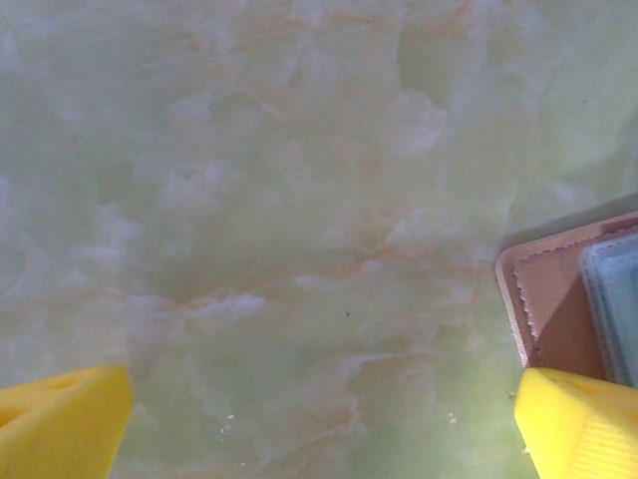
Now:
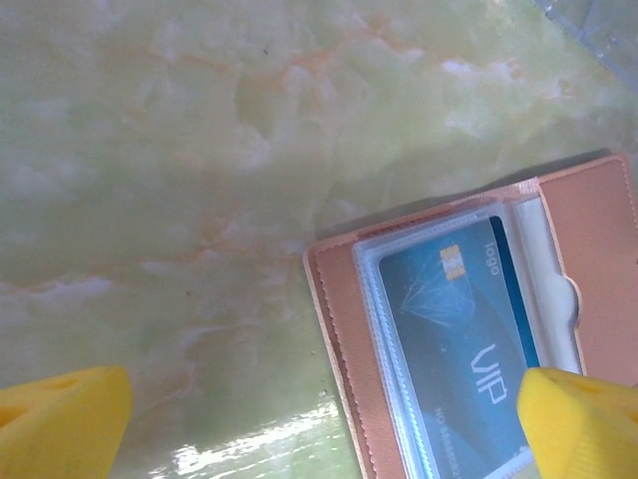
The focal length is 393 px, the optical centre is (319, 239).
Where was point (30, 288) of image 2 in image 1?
[187, 305]
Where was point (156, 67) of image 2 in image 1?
[299, 36]
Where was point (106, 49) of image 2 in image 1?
[244, 26]
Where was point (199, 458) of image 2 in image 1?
out of view
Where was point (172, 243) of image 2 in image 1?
[328, 253]
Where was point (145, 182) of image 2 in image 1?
[293, 180]
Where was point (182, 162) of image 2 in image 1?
[335, 151]
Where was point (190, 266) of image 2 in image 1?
[350, 281]
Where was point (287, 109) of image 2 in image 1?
[470, 61]
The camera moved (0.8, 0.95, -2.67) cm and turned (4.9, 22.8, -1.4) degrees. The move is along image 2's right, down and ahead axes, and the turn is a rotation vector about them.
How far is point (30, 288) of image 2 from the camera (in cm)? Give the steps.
Same point in image 1: (187, 305)
Lens distortion: small
Corrected for the turn = (187, 305) rotated by (-4.9, -22.8, 1.4) degrees = (-36, 357)
Disparity in y = 357 - 288 = 69 px
Pixels from centre = 357 - 239 = 118 px
Depth = (focal length * move down - pixels from centre * move ahead) / disparity = (393 * 0.95 - 118 * (-2.67)) / 69 = (373.35 - (-315.06)) / 69 = 688.41 / 69 = 10.0 cm
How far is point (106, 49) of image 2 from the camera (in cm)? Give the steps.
Same point in image 1: (244, 26)
Lens distortion: small
Corrected for the turn = (244, 26) rotated by (-4.9, -22.8, 1.4) degrees = (72, 32)
Disparity in x = 72 - 106 = -34 px
Pixels from centre = 72 - 319 = -247 px
Depth = (focal length * move right - pixels from centre * move ahead) / disparity = (393 * 0.8 - (-247) * (-2.67)) / (-34) = (314.4 - 659.49) / (-34) = -345.09 / (-34) = 10.1 cm
